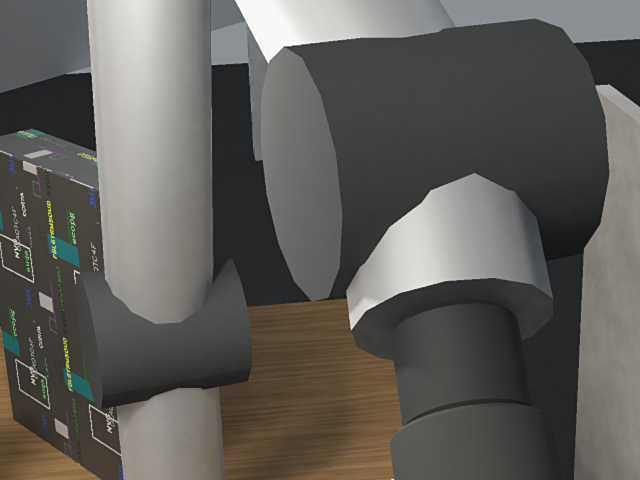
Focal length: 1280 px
For the spot at pixel column 159, row 337 and the spot at pixel column 158, row 24, which is farther from the camera?
A: the spot at pixel column 159, row 337 B: the spot at pixel column 158, row 24
A
How far is the spot at pixel column 236, row 436 from me, looking through this camera?
A: 230.8 centimetres B: 113.4 centimetres
B
How far back from the lens is the spot at pixel column 247, row 147?
A: 443.1 centimetres B: 877.5 centimetres
A
distance from camera to the spot at pixel column 200, row 429?
A: 89.9 centimetres B: 182.8 centimetres C: 44.2 centimetres
A
Estimate depth: the spot at pixel column 178, row 377.
A: 272.5 centimetres B: 483.2 centimetres C: 153.7 centimetres D: 86.7 centimetres
D
Say the depth of the spot at pixel column 154, row 122.
A: 799.7 centimetres B: 77.1 centimetres C: 366.7 centimetres D: 168.2 centimetres
B
